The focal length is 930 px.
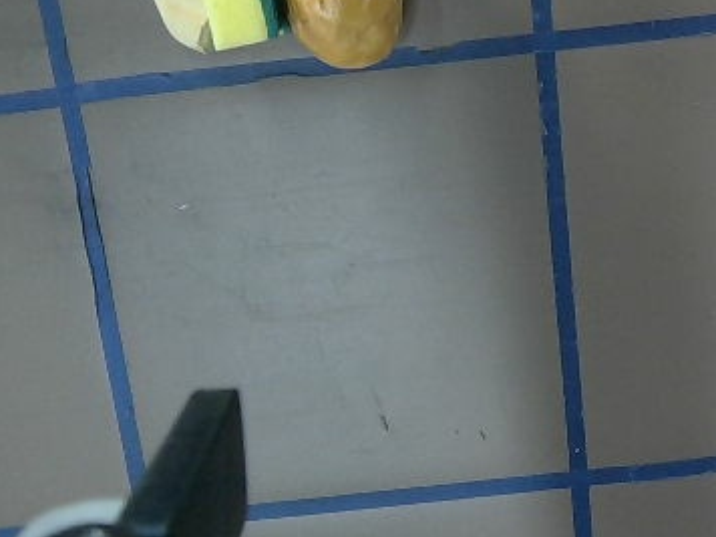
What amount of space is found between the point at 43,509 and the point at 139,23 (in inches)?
10.18

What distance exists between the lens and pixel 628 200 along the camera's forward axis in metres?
0.457

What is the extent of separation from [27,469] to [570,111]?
33.6cm

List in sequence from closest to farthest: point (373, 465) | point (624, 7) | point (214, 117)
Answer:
point (624, 7) < point (214, 117) < point (373, 465)

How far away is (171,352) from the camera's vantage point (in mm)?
493

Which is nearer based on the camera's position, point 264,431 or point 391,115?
point 391,115

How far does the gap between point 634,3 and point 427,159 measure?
0.127 m

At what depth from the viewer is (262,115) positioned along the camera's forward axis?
461 millimetres

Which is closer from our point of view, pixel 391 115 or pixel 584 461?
pixel 391 115

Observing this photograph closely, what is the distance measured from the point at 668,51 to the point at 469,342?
17.8cm

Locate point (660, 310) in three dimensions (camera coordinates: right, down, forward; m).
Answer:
(0.155, 0.022, 0.468)

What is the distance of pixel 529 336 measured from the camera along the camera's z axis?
0.476 m

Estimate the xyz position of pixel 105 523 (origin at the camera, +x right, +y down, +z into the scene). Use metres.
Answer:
(-0.027, 0.027, 0.106)

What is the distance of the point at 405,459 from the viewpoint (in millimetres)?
495

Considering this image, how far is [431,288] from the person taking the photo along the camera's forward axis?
1.559 feet

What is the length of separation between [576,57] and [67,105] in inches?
9.86

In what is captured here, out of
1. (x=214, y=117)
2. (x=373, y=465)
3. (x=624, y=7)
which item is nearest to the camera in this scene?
(x=624, y=7)

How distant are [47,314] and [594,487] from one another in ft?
0.971

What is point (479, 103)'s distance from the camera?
45.1cm

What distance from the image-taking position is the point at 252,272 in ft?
1.578

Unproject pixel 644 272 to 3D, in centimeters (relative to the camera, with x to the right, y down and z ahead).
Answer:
(14.6, 0.2, 46.5)

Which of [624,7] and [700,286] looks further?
[700,286]

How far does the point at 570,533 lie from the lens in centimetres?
49.6
